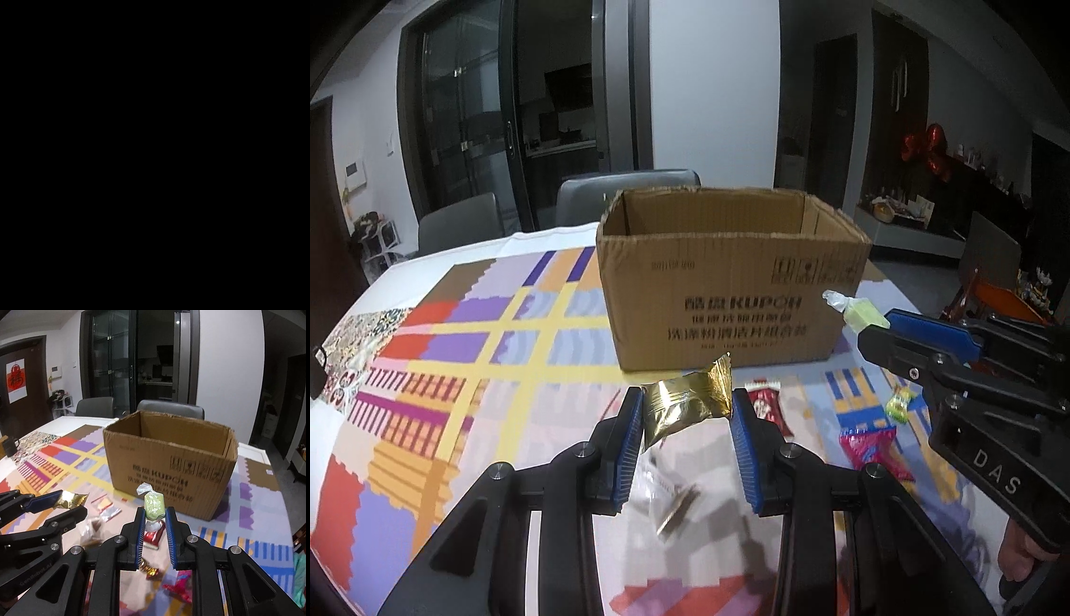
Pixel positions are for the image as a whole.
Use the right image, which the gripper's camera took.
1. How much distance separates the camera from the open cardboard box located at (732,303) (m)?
Looks like 0.240 meters.
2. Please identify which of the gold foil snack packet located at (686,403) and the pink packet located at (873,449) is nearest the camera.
The gold foil snack packet is closer.
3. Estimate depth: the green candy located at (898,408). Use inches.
9.3 inches.
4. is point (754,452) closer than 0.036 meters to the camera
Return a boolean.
False
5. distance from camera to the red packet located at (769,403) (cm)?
It's roughly 24.4 centimeters from the lens.
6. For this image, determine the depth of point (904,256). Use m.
It's 2.009 meters away.
